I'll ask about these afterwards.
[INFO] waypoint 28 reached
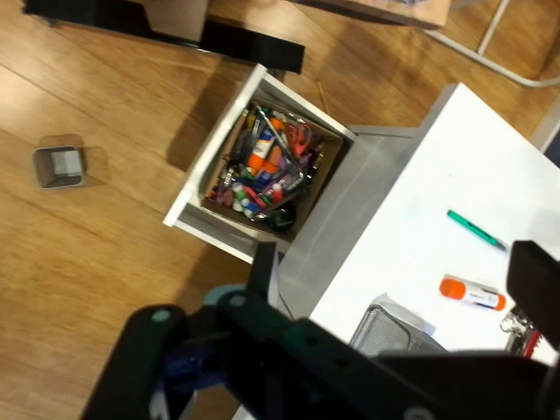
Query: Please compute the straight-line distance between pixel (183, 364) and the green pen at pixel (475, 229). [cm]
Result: 56.0 cm or so.
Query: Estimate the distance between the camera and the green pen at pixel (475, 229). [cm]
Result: It's roughly 58.4 cm from the lens.
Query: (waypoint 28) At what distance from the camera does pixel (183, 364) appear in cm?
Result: Approximately 11.1 cm.
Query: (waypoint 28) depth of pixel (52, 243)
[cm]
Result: 122.3 cm or so.
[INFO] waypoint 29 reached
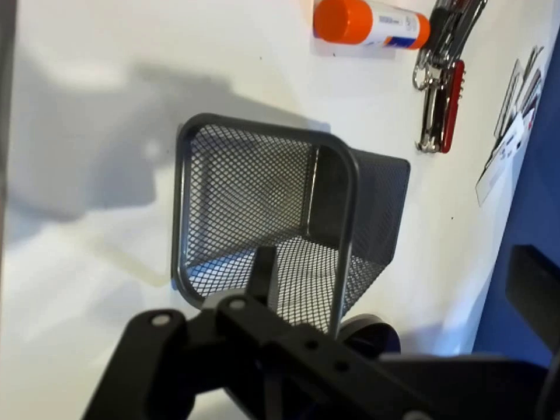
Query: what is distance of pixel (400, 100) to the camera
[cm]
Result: I'd estimate 36.0 cm.
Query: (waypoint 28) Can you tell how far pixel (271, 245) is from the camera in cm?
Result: 15.4 cm, roughly.
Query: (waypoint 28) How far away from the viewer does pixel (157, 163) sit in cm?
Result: I'd say 123.3 cm.
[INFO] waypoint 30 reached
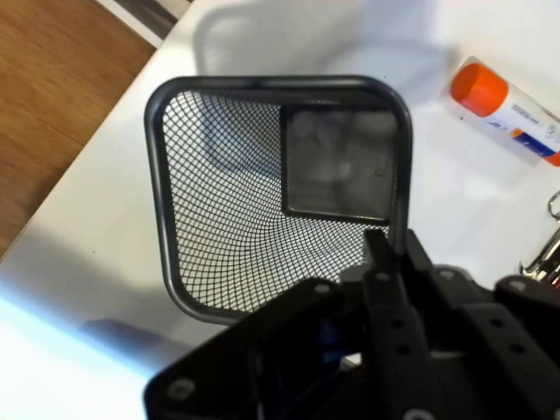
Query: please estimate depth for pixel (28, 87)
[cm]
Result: Maybe 99.3 cm.
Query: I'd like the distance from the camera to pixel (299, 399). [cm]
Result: 11.1 cm or so.
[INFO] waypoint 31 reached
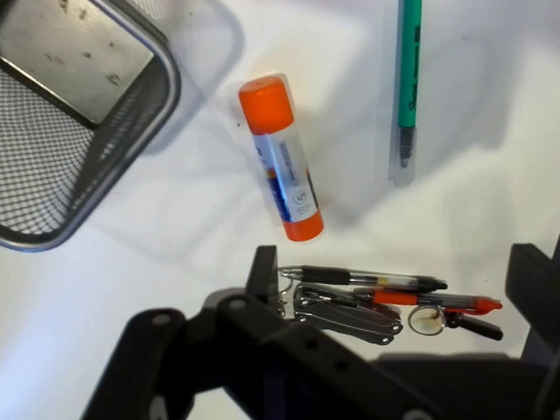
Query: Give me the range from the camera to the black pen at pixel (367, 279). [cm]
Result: Looks like 32.9 cm.
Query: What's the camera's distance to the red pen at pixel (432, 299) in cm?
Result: Depth: 34.8 cm.
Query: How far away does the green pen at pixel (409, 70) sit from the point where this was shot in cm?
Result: It's 25.2 cm away.
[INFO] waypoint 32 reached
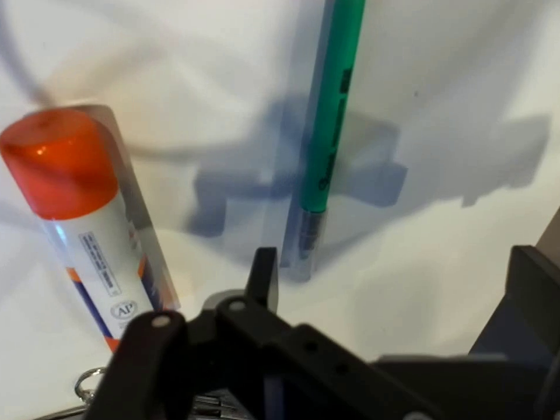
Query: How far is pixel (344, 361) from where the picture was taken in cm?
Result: The camera is 8.6 cm from pixel (344, 361).
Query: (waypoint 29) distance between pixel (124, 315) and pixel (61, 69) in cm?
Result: Somewhere around 11.9 cm.
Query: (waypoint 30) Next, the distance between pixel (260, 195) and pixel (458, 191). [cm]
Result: Estimated: 15.8 cm.
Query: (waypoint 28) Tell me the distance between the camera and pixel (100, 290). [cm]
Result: 127.8 cm or so.
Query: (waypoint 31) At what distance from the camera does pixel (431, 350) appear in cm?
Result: It's about 38.6 cm away.
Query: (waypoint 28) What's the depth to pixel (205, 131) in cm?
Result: About 123.6 cm from the camera.
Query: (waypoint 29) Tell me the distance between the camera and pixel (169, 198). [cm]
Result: It's 22.3 cm away.
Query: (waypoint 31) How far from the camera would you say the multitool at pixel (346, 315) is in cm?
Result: 33.3 cm from the camera.
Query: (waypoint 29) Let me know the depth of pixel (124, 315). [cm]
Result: It's about 22.3 cm away.
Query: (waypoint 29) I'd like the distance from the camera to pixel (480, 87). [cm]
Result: Around 48.5 cm.
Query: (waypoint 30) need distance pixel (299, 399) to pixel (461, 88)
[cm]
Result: It comes to 23.0 cm.
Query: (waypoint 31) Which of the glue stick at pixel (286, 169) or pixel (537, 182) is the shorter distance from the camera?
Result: The glue stick at pixel (286, 169), by the look of it.
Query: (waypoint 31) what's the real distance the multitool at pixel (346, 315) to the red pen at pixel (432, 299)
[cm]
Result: roughly 7.6 cm
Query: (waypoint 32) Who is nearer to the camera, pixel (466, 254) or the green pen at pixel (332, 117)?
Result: The green pen at pixel (332, 117) is nearer the lens.
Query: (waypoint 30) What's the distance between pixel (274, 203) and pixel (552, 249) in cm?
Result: I'd say 24.7 cm.
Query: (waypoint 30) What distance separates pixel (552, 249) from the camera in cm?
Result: 34.5 cm, roughly.
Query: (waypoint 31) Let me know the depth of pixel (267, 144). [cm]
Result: Maybe 24.9 cm.
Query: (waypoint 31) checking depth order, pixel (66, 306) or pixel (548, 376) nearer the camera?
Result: Closer: pixel (548, 376)
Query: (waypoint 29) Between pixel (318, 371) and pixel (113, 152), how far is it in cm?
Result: Estimated: 15.2 cm.
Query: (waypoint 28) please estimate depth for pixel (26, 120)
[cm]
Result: Close to 114.8 cm.
